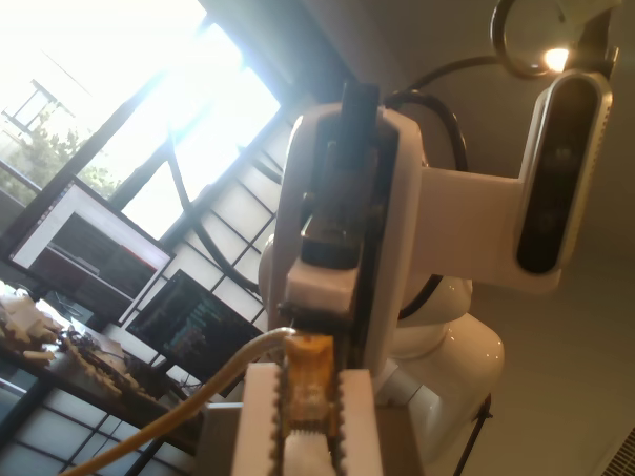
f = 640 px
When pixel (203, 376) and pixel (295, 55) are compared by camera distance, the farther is pixel (295, 55).
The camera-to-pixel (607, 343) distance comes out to 3.07 metres.
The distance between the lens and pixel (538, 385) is 3.10 metres.
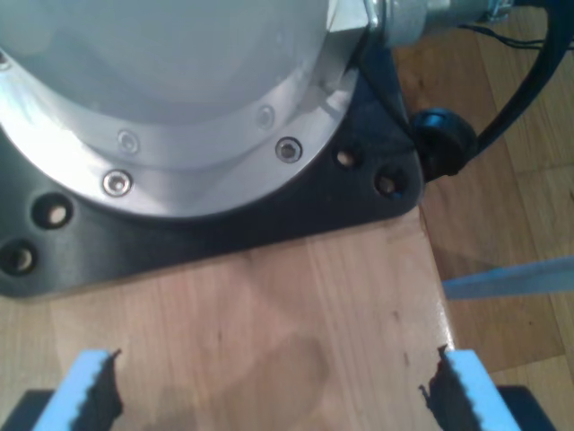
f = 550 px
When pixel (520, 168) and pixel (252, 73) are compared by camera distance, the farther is pixel (520, 168).
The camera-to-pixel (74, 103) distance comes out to 0.10 metres.
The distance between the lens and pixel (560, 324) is 0.97 metres.
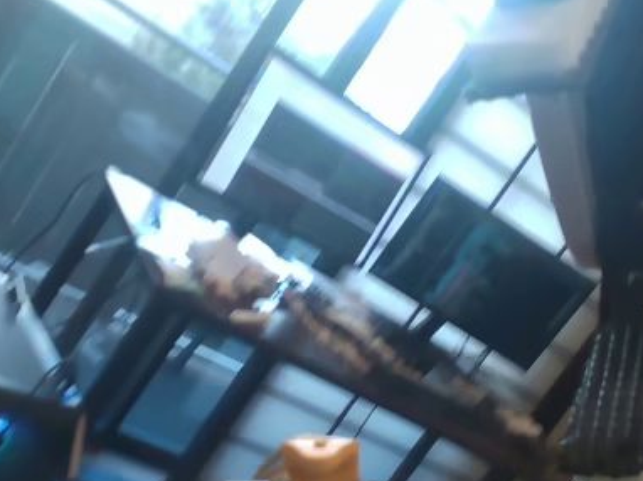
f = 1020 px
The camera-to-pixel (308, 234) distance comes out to 2.62 metres.
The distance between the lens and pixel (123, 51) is 2.85 metres.
